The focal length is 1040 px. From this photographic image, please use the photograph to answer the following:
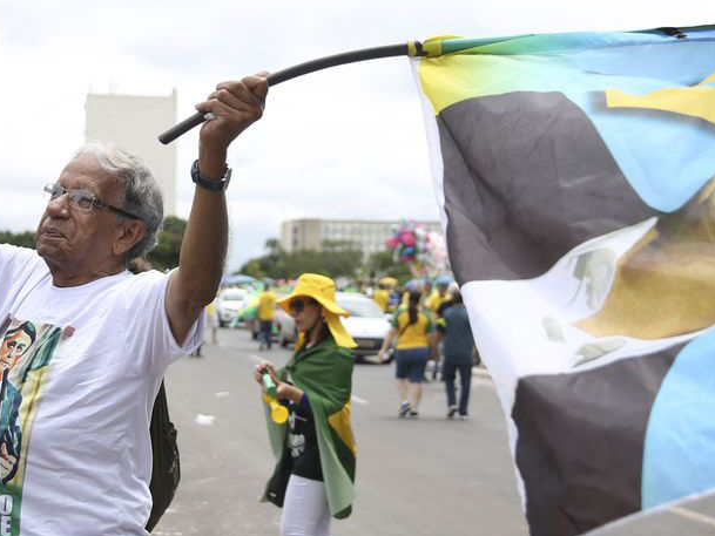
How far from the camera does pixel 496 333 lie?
1.92 metres

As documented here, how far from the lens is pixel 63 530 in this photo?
2327 millimetres

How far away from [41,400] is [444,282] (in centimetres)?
1611

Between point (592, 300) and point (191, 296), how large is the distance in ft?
2.89

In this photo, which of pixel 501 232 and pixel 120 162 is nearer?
pixel 501 232

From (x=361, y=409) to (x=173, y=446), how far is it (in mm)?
12076

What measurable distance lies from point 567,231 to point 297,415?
3.40 metres

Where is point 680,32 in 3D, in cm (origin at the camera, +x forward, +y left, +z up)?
(232, -71, 52)

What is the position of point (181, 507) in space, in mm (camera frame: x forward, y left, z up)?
(8183, 1396, -1898)

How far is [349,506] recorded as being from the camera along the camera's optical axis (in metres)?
5.13

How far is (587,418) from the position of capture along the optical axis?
5.64ft

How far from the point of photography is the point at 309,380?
5.37m

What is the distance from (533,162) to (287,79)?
0.56 metres

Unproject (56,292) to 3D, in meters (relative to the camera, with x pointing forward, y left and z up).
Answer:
(2.56, 0.74, -0.06)

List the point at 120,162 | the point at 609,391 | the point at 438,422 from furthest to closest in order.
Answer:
the point at 438,422, the point at 120,162, the point at 609,391

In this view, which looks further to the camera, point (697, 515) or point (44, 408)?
point (697, 515)

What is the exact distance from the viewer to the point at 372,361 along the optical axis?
2621 centimetres

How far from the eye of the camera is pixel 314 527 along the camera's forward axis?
5.12 metres

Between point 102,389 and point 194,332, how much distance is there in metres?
0.24

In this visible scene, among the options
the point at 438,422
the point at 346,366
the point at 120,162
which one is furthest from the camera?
the point at 438,422

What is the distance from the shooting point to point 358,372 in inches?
892

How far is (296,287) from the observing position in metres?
5.60

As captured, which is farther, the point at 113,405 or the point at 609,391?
the point at 113,405
